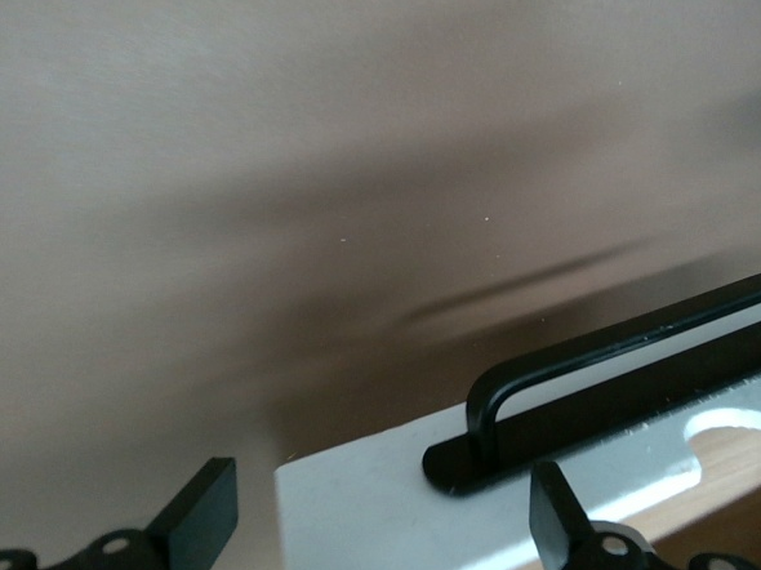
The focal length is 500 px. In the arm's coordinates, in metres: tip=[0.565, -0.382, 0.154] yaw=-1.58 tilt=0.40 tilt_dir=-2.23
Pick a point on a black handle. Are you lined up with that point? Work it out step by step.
Black handle: pixel (513, 375)
Where the gripper would land: (315, 304)
Offset right in the picture ≈ 0.056 m
Offset up in the picture ≈ 0.015 m, ignoring height (the point only appears below the landing spot because of the viewpoint)
Picture right, in the arm's axes = (cos(yaw), sin(yaw)) = (cos(-1.58), sin(-1.58)) = (-0.009, -1.000)
Picture up, in the arm's axes = (-sin(yaw), cos(yaw)) = (1.000, -0.009)
Move = offset right × picture right + offset up × picture up = 0.056 × (-0.009, -1.000) + 0.015 × (1.000, -0.009) = (0.014, -0.056) m
Goal = tip + move = (0.565, -0.382) + (0.014, -0.056) = (0.579, -0.438) m
Distance to move = √(0.014² + (-0.056)²) = 0.058 m
Lined up (within 0.02 m)? 0.058 ≥ 0.02, so no
